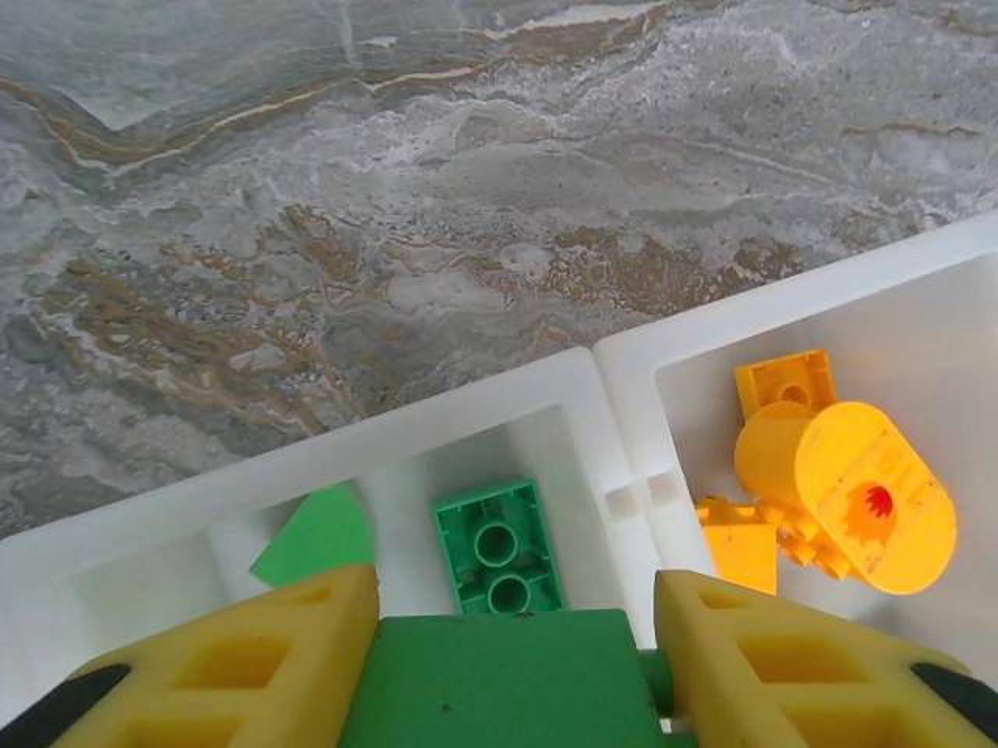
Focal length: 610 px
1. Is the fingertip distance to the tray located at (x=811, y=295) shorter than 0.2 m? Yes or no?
Yes
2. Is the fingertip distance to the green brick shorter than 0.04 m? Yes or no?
Yes
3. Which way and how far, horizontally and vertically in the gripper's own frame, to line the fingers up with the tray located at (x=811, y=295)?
Right: 0.069 m / up: 0.027 m
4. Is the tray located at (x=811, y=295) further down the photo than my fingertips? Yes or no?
No
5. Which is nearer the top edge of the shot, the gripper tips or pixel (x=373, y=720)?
The gripper tips
